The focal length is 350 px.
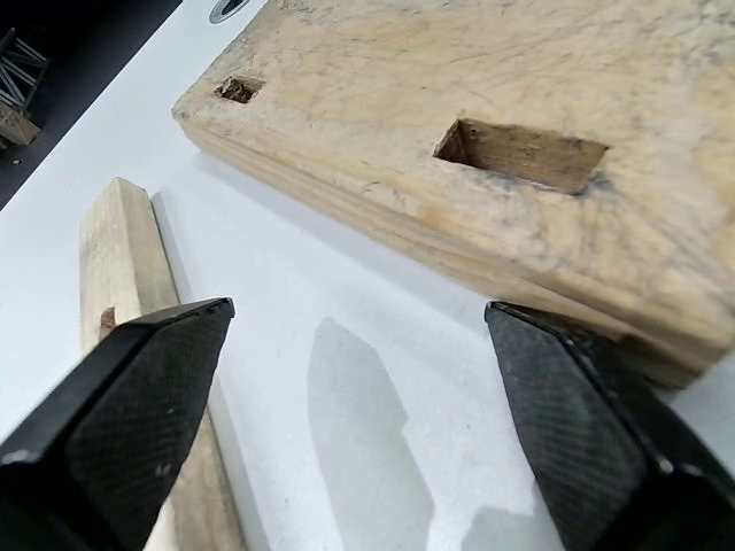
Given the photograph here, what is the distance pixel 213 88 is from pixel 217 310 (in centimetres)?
13.9

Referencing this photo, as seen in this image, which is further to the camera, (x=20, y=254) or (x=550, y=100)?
(x=20, y=254)

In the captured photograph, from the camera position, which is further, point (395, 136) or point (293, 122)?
point (293, 122)

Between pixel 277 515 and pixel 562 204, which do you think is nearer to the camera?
pixel 562 204

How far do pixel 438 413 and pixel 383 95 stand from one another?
98 millimetres

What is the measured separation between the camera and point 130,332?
66 millimetres

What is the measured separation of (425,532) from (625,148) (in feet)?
0.309

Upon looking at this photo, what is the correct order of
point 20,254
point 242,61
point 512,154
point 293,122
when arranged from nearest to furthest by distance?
point 512,154 < point 293,122 < point 242,61 < point 20,254

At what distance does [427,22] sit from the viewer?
0.118 meters

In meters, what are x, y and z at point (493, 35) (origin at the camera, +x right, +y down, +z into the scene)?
(0.037, -0.075, 0.101)

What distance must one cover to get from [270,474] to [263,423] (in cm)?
1.5

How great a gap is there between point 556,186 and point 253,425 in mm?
112

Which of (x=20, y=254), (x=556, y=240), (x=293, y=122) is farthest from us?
(x=20, y=254)

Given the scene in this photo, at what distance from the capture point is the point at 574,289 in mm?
67

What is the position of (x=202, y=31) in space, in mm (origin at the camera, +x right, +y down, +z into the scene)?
(-138, -220, 291)

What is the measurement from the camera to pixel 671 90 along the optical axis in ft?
0.237

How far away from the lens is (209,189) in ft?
0.612

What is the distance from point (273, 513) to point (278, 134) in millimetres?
124

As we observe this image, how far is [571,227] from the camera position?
0.225 feet

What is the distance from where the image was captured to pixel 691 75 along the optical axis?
0.235 feet

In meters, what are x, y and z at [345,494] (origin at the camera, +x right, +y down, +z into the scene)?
(-0.006, 0.053, 0.092)

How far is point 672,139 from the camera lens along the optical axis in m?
0.068

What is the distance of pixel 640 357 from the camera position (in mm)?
67
